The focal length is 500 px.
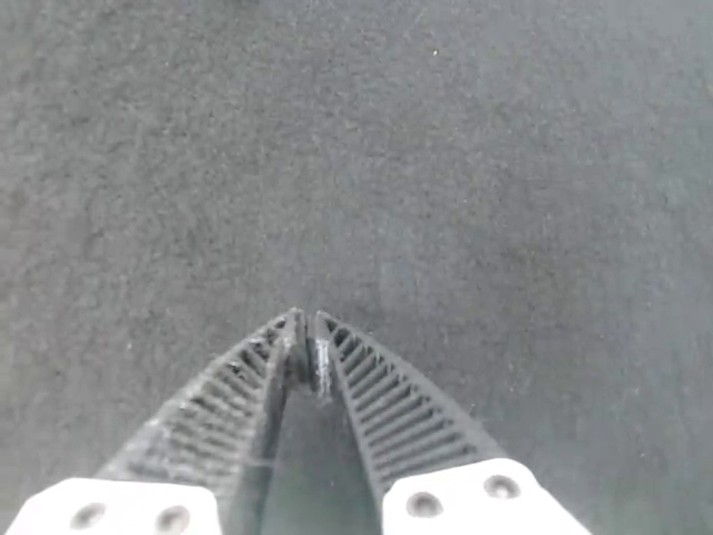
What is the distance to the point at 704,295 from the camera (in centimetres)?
17.8

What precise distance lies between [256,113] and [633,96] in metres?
0.145

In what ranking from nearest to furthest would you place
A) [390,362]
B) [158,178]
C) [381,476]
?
[381,476]
[390,362]
[158,178]

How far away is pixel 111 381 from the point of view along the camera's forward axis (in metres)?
0.130

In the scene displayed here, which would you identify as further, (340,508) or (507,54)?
(507,54)

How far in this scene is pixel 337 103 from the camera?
0.168 m

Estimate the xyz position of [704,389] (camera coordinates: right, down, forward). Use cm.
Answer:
(11.7, 4.3, 16.7)

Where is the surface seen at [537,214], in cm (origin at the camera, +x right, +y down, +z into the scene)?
(6.4, -1.5, 17.2)

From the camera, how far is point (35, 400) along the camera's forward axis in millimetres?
126

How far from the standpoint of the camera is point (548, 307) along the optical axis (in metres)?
0.163

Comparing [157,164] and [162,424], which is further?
[157,164]

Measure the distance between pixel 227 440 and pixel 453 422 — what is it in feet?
0.131

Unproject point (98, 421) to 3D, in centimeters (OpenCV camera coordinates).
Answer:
(-6.3, 4.1, 12.7)

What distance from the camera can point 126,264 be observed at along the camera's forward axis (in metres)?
0.139

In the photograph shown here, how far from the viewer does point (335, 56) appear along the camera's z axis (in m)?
0.174

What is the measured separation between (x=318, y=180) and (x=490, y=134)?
6.5cm

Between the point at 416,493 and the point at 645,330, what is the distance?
0.421ft

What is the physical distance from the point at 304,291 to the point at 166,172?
54 mm

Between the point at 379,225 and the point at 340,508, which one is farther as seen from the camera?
the point at 379,225

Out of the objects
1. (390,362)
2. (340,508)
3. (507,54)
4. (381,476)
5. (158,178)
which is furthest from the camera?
(507,54)

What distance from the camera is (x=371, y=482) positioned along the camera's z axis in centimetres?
8.2

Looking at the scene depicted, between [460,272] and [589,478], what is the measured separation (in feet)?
0.233

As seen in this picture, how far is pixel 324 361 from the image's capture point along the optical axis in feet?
0.382
